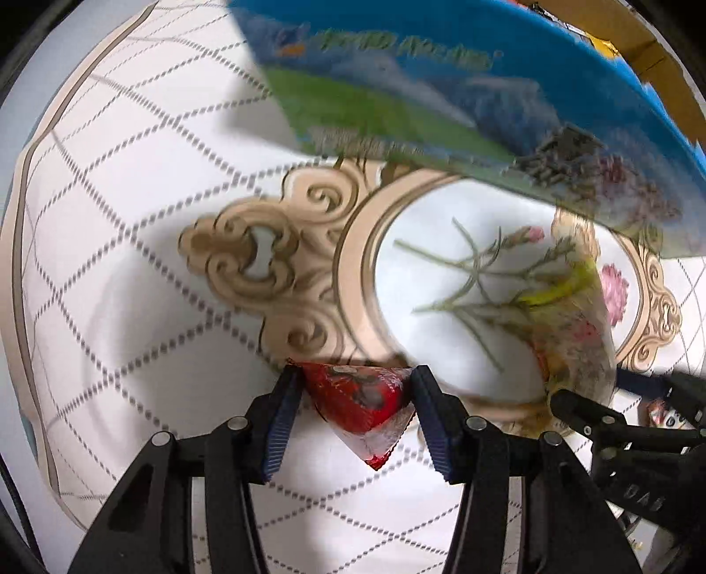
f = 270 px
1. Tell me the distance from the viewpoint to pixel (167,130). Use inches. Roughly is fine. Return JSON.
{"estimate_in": 4}
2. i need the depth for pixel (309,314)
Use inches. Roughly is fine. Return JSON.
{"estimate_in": 5}
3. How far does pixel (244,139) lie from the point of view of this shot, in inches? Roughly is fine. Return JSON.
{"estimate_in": 5}
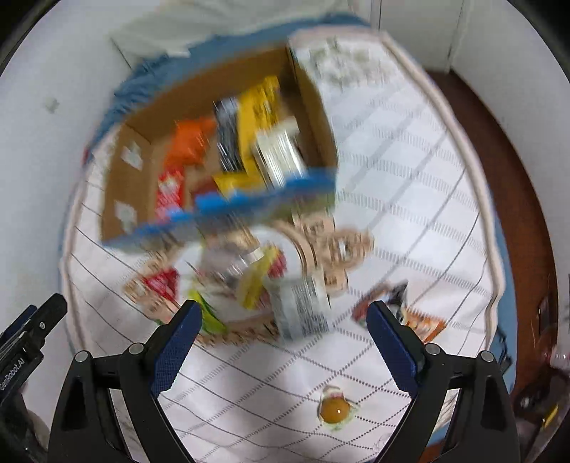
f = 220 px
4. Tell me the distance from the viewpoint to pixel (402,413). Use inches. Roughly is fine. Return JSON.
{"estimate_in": 8}
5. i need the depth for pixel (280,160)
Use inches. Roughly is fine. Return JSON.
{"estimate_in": 10}
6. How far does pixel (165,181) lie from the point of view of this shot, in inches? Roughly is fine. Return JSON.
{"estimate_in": 13}
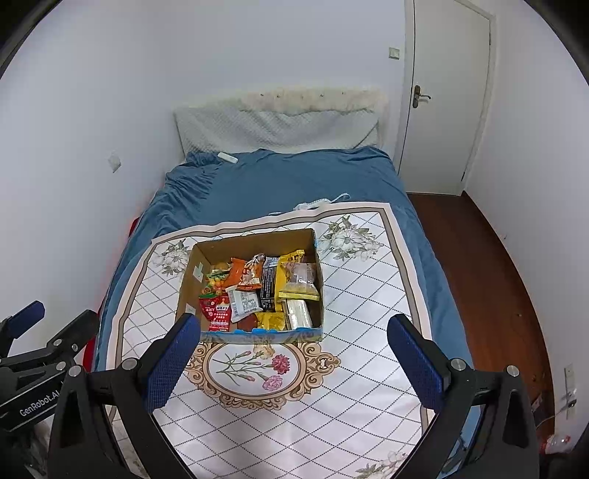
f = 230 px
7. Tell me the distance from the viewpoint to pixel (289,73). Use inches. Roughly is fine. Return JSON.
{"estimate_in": 46}
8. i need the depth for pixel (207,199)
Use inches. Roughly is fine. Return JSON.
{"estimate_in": 47}
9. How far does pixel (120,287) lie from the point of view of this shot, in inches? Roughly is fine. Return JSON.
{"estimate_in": 23}
